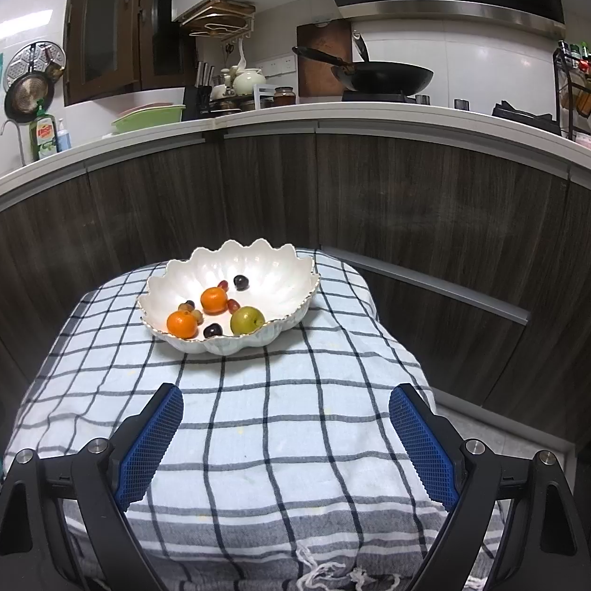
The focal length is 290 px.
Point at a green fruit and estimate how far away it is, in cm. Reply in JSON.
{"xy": [247, 321], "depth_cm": 38.4}
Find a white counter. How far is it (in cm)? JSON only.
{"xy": [329, 115], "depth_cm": 56.1}
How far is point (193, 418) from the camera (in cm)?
30.7
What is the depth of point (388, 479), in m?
0.218
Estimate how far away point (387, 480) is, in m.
0.217
